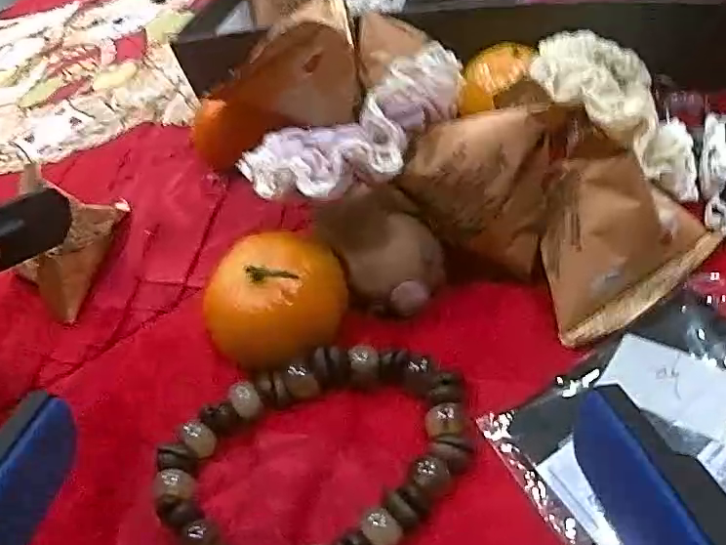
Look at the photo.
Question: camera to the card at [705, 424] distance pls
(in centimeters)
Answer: Roughly 11.1 cm.

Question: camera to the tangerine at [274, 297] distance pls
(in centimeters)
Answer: Roughly 15.5 cm.

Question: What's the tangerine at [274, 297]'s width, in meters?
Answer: 0.041 m

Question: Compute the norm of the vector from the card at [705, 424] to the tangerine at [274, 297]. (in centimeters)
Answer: Around 11.2 cm.

